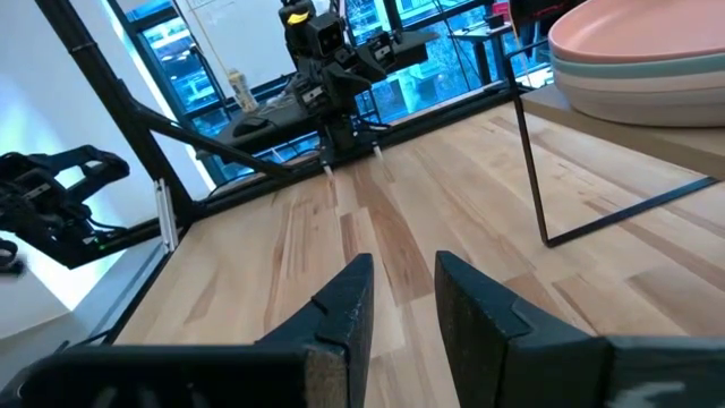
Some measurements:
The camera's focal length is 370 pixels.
jaw tips to the pink plate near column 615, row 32 forward along the approach axis:
199 mm
the pink plate L/R of the fingertips:
right
